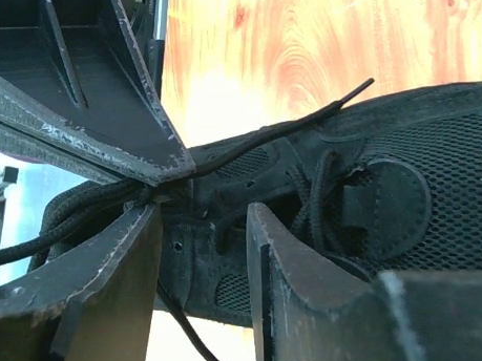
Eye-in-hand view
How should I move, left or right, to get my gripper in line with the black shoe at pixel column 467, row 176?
Right.
